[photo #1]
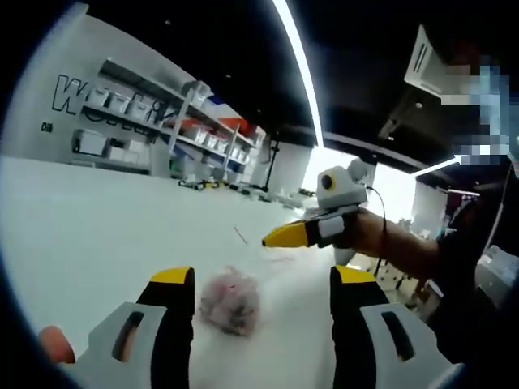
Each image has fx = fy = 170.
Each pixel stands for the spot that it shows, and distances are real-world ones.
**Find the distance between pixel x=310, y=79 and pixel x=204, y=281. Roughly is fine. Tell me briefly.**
The 3D distance between pixel x=310, y=79 and pixel x=204, y=281 comes to 9 feet.

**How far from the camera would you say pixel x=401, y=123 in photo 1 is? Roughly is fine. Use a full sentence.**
Pixel x=401, y=123 in photo 1 lies at roughly 9 feet from the camera.

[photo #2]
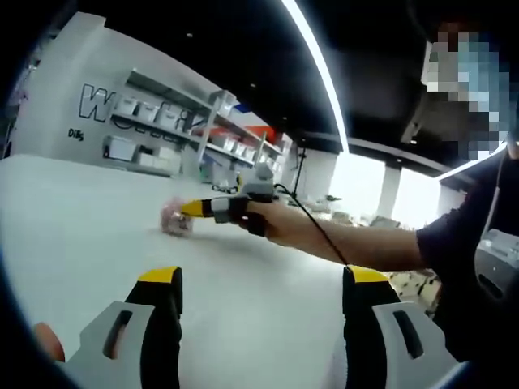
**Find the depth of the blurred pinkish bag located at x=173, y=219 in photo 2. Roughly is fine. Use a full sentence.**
The camera's distance to the blurred pinkish bag located at x=173, y=219 in photo 2 comes out to 1 foot.

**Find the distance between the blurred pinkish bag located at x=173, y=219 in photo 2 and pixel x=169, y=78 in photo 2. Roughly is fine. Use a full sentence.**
A string stretched from the blurred pinkish bag located at x=173, y=219 in photo 2 to pixel x=169, y=78 in photo 2 would measure 10 feet.

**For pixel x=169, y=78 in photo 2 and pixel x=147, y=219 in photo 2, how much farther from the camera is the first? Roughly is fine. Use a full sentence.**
The depth of pixel x=169, y=78 in photo 2 exceeds that of pixel x=147, y=219 in photo 2 by 6 feet.

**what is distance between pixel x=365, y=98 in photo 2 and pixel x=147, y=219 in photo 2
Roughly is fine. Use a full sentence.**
A string stretched from pixel x=365, y=98 in photo 2 to pixel x=147, y=219 in photo 2 would measure 12 feet.

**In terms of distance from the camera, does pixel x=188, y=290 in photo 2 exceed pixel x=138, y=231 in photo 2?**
No.

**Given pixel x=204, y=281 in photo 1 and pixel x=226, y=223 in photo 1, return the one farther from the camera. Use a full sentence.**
From the camera's viewpoint, the farther of pixel x=204, y=281 in photo 1 and pixel x=226, y=223 in photo 1 is pixel x=226, y=223 in photo 1.

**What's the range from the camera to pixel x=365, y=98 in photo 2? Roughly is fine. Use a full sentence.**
By my estimate, pixel x=365, y=98 in photo 2 is 8 feet from the camera.

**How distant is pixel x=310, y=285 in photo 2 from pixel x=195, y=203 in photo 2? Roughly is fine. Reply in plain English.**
Straight-line distance, pixel x=195, y=203 in photo 2 to pixel x=310, y=285 in photo 2: 1 foot.

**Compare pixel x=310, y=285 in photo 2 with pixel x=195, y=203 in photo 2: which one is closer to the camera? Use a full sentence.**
In the comparison between pixel x=310, y=285 in photo 2 and pixel x=195, y=203 in photo 2, the closer to the camera is pixel x=310, y=285 in photo 2.

